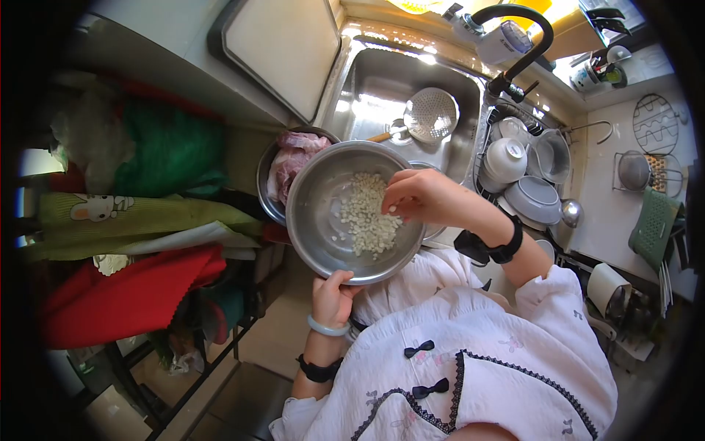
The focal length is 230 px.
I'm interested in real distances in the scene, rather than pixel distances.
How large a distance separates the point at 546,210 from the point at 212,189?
0.81 metres

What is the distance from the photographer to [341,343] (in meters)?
0.33

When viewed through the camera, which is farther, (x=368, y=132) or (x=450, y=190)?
(x=368, y=132)

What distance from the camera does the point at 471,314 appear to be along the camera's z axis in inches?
10.94

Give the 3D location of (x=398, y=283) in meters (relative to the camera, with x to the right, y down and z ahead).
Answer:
(0.065, 0.116, 0.378)

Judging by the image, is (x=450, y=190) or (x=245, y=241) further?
(x=245, y=241)

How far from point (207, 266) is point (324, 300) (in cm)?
30.3

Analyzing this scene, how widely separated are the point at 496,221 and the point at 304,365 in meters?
0.36

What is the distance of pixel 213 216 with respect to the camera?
400 mm

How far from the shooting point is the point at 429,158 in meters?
0.71

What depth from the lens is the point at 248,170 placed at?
53.0cm

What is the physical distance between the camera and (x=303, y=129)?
1.491ft

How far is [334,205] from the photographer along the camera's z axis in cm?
41.5

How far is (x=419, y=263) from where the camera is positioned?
418 millimetres

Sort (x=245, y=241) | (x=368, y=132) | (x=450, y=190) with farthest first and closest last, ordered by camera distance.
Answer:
(x=368, y=132) > (x=245, y=241) > (x=450, y=190)

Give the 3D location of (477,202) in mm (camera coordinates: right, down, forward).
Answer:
(139, -17, 243)

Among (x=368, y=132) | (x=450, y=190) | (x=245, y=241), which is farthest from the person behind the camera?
(x=368, y=132)

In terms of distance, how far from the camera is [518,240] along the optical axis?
0.24 meters

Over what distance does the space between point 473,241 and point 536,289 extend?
125mm

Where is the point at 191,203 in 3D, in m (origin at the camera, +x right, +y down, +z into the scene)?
(-0.324, -0.025, 0.340)

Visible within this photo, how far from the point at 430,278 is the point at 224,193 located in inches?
24.17

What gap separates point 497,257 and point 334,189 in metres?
0.30
